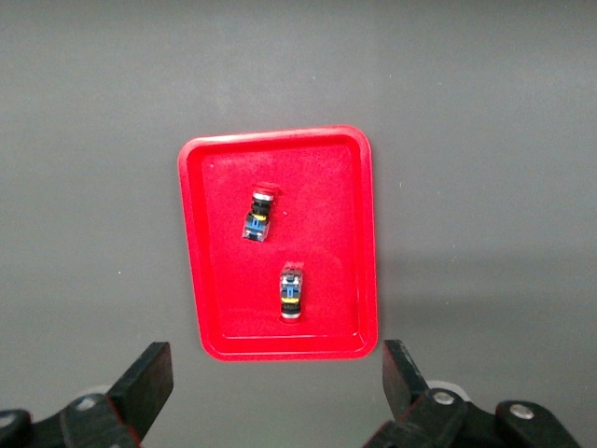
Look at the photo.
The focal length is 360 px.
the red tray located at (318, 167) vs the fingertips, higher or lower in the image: higher
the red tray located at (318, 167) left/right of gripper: right
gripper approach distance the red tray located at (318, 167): 36 cm
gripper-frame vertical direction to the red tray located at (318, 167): up
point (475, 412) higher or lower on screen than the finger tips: lower
